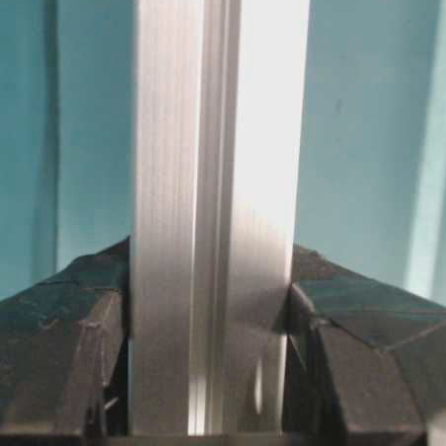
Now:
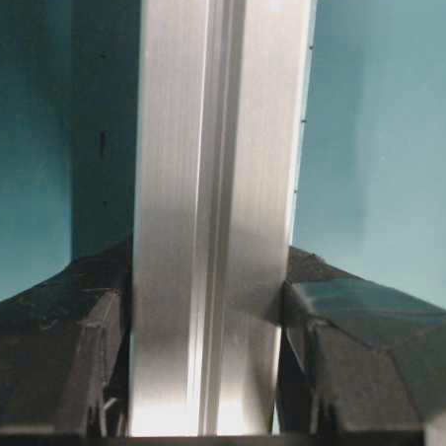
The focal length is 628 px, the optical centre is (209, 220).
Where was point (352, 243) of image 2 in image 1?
out of view
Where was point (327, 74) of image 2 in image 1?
out of view
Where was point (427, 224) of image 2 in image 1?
out of view
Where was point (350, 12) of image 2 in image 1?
out of view
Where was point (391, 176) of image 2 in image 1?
out of view
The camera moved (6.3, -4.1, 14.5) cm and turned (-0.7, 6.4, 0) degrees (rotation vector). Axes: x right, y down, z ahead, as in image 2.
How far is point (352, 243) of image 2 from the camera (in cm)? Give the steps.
In image 1: out of view, so can't triangulate
Estimated depth ≈ 18.1 cm
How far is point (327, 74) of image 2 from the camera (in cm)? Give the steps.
In image 1: out of view, so can't triangulate
Estimated depth ≈ 17.0 cm
